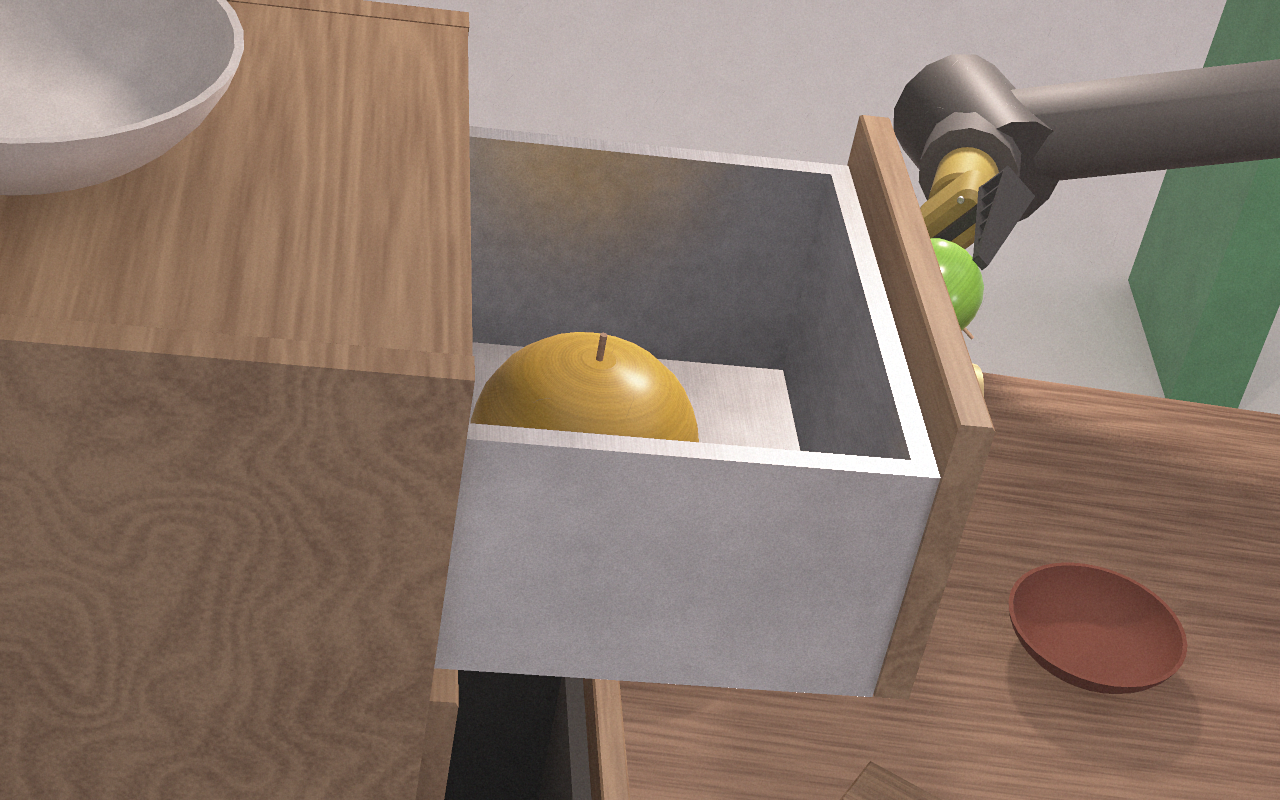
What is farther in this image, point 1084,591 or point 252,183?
point 1084,591

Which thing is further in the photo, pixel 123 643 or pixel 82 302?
pixel 123 643

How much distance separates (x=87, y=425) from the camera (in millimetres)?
605

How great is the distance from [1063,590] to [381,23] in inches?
31.28

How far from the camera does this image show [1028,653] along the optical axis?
53.46 inches

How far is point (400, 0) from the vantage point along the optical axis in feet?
11.427

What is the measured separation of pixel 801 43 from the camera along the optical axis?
11.792 ft

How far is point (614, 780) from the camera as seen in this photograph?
0.873m

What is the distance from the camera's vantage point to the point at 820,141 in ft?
10.906

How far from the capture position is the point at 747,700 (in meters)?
1.307

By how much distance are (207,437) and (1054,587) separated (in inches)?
35.82

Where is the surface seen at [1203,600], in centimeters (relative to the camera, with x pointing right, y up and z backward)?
(38.8, -13.8, -145.9)

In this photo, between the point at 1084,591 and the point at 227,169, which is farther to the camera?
the point at 1084,591

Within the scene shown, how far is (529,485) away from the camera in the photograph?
25.83 inches

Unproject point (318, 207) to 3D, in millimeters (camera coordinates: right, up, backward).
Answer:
(-101, 61, -667)

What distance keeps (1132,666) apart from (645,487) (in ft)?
2.644

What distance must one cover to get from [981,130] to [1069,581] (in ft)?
1.046

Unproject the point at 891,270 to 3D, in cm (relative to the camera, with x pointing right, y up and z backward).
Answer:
(8.8, 4.5, -74.5)

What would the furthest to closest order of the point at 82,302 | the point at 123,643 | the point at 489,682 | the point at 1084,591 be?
the point at 1084,591, the point at 489,682, the point at 123,643, the point at 82,302

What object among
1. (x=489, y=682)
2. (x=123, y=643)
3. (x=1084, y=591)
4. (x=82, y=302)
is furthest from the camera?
(x=1084, y=591)

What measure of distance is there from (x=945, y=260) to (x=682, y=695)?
0.310 meters

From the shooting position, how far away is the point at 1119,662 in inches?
54.56

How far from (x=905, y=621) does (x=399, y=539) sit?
0.174 m
